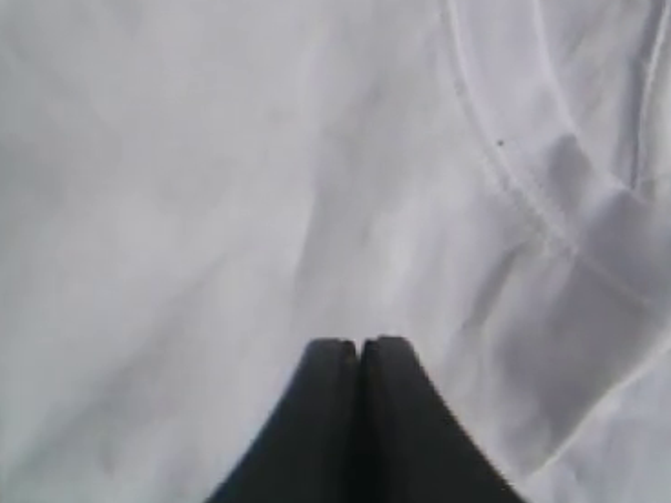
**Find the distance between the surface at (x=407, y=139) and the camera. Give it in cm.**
21.7 cm.

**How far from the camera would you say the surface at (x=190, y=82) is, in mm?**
221 mm.

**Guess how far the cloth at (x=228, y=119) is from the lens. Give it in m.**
0.224 m.

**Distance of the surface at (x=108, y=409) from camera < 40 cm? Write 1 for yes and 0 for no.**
1

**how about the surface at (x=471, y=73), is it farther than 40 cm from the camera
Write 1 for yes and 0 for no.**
0

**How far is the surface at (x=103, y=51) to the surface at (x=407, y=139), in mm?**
79 mm.

